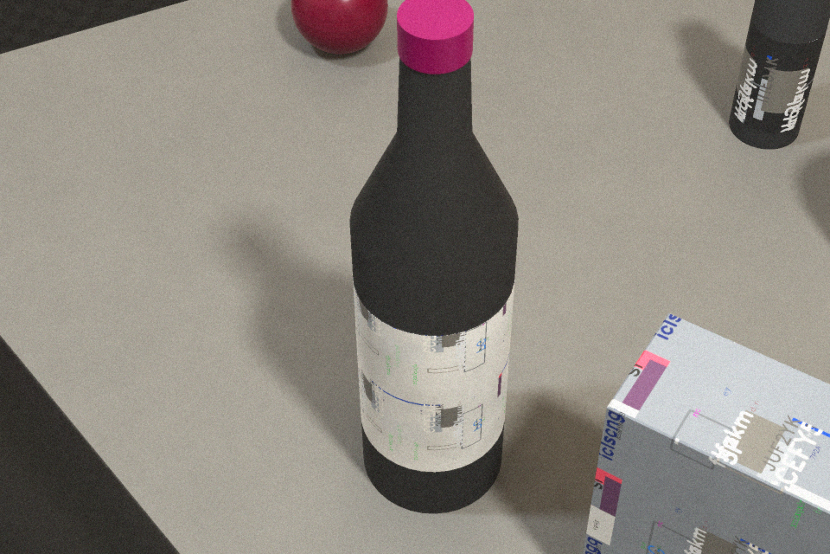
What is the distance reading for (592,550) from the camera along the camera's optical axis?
0.68 m

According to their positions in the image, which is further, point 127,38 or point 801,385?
point 127,38

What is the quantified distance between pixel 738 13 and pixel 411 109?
529 millimetres

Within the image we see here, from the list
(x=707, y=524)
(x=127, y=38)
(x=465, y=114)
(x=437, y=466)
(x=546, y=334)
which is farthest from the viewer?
(x=127, y=38)

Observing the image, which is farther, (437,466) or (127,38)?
(127,38)

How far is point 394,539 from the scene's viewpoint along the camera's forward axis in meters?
0.74

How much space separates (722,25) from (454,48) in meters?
0.53

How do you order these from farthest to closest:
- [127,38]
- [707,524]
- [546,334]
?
[127,38] → [546,334] → [707,524]

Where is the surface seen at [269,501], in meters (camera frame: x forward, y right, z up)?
(0.754, -0.078, -0.120)

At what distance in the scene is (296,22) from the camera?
3.185 ft

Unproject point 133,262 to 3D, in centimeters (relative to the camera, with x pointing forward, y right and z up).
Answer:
(86.8, -17.3, 0.9)

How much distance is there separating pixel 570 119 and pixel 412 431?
332mm

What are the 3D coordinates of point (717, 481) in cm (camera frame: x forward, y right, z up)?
(58.9, 12.6, -8.5)

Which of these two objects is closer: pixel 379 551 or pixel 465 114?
pixel 465 114

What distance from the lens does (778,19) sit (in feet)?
2.81

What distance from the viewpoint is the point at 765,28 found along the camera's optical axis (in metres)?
0.87

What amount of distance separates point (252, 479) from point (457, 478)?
116 millimetres

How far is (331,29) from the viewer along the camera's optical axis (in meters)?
0.95

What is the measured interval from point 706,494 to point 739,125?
15.47 inches

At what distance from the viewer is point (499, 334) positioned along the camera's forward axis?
2.164 feet

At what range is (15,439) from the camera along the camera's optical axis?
0.36m

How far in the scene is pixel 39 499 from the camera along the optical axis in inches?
14.66

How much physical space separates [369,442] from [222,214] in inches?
8.96
